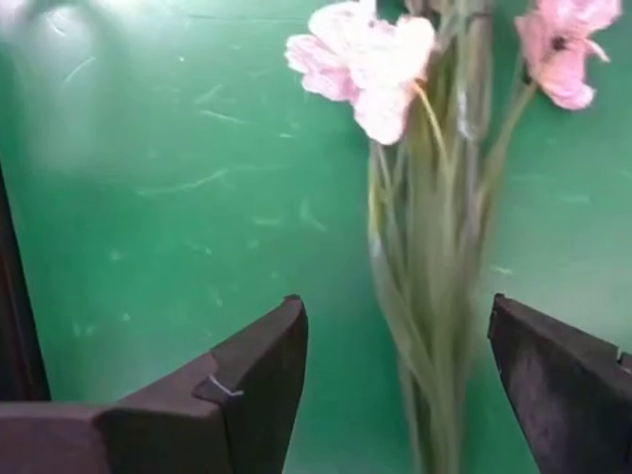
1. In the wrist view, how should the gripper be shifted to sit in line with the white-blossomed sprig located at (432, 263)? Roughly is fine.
Move 0.01 meters to the right and 0.00 meters up.
